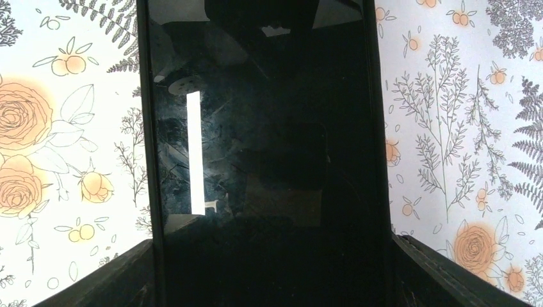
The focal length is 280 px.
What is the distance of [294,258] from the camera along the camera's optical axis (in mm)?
86

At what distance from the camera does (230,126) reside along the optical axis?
0.086 meters

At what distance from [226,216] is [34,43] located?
160 millimetres

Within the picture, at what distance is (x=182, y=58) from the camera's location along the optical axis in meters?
0.088

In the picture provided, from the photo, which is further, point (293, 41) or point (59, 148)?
point (59, 148)

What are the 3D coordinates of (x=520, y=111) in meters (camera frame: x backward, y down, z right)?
(-0.248, -0.041, 0.226)

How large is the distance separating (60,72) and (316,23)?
0.153 metres

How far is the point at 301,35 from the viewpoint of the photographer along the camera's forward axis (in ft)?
0.283

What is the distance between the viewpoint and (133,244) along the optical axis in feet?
0.541

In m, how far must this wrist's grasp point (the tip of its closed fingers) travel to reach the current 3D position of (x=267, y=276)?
0.011

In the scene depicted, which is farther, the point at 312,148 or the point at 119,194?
the point at 119,194

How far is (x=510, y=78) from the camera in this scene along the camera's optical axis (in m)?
0.246

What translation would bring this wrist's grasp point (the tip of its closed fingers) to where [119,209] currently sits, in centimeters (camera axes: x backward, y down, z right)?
(-6.8, -0.2, -9.4)

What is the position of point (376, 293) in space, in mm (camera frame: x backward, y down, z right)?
(-86, 43, 33)

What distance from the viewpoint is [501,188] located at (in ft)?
0.792

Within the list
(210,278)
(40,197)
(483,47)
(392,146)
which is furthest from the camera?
(483,47)

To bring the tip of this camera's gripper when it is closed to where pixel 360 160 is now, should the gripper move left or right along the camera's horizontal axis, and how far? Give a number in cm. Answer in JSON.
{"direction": "right", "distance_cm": 2.6}

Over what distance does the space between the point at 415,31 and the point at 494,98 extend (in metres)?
0.097

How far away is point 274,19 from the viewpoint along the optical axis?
0.087 meters

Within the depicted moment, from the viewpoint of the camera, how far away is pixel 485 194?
237 mm

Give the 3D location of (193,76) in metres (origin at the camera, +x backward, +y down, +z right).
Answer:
(-0.088, -0.026, -0.026)

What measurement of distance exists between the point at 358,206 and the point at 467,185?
0.201 metres

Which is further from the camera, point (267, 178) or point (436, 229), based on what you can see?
point (436, 229)

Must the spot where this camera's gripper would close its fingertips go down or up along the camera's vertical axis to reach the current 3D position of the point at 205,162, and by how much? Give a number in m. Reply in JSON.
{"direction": "up", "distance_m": 0.032}

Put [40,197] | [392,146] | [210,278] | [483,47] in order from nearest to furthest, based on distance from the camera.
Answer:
1. [210,278]
2. [40,197]
3. [392,146]
4. [483,47]

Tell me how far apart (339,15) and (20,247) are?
197mm

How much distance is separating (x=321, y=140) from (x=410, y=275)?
4.9 centimetres
